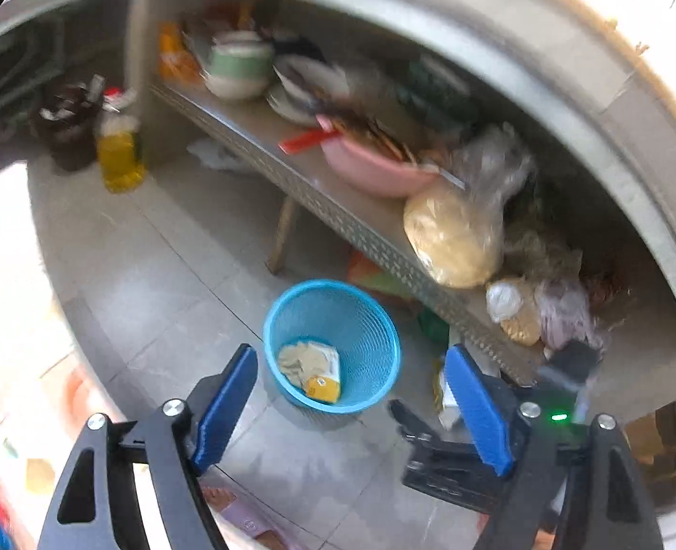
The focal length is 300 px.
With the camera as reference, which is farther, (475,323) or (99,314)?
(99,314)

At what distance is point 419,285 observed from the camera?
0.487m

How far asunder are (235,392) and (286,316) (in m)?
0.485

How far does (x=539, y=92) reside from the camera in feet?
0.600

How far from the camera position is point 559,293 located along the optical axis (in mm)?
442

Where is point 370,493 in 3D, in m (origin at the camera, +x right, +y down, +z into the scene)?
(0.071, 0.507, 0.549)

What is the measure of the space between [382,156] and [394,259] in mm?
170

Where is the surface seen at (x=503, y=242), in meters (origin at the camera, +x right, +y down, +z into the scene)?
(0.283, -0.056, 0.451)

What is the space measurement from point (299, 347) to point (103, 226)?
69.5 cm

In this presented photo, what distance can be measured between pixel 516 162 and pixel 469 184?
104 millimetres

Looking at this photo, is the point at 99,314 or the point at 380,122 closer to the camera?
the point at 380,122

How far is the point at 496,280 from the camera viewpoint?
0.483 meters

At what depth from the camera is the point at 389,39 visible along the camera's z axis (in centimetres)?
60.7

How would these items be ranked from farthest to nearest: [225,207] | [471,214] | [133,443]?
[225,207], [471,214], [133,443]

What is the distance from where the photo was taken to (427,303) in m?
0.499

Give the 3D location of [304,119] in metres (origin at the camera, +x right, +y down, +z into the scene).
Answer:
(-0.072, -0.331, 0.568)

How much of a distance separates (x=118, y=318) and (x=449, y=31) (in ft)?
2.678

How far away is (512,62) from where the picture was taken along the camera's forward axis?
7.04 inches

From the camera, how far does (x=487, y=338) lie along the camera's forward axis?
45.9cm

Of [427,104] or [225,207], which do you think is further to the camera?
[225,207]

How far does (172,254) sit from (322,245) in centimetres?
45.5

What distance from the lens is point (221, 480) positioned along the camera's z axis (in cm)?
46.8

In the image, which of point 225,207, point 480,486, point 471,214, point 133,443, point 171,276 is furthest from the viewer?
point 225,207
